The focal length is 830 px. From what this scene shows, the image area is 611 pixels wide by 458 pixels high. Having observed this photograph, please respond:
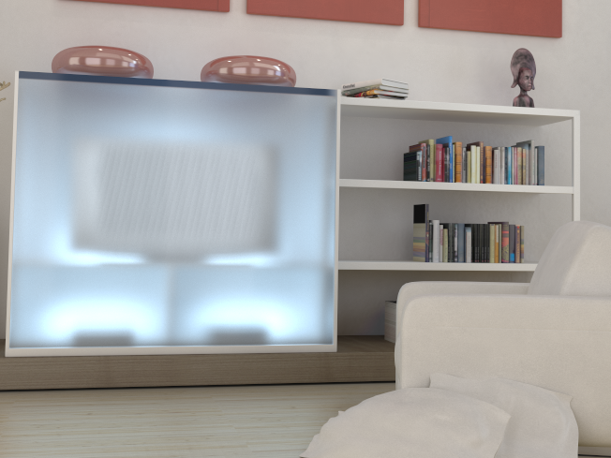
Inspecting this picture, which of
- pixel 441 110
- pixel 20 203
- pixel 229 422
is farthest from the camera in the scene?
pixel 441 110

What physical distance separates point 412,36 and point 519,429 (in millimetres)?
3032

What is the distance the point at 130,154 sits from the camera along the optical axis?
4.14 meters

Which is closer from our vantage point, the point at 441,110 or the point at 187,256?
the point at 187,256

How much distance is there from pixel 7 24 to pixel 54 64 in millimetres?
601

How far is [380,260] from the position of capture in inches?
195

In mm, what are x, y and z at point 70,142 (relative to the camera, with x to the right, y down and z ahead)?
(-1164, -427, 4069)

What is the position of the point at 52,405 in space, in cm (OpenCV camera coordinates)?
(-113, 79, 372)

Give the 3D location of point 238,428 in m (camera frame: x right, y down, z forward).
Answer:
(-0.27, 0.80, 3.37)

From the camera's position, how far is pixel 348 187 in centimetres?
514

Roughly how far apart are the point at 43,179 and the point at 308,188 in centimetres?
135

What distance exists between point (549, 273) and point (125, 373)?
6.83ft

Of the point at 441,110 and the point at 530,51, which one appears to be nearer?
the point at 441,110

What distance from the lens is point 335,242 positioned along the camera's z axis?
4.42 meters

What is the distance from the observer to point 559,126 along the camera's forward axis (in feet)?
18.1

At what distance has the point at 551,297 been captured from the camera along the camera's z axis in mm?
3011

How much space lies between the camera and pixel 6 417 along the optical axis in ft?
11.4

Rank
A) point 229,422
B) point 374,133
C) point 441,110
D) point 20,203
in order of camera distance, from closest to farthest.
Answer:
point 229,422
point 20,203
point 441,110
point 374,133

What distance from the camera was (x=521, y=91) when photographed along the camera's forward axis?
5.18m

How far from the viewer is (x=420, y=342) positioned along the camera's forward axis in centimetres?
303

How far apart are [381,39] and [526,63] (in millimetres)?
909

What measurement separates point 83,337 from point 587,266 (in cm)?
238

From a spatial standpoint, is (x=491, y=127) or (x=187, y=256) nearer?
(x=187, y=256)
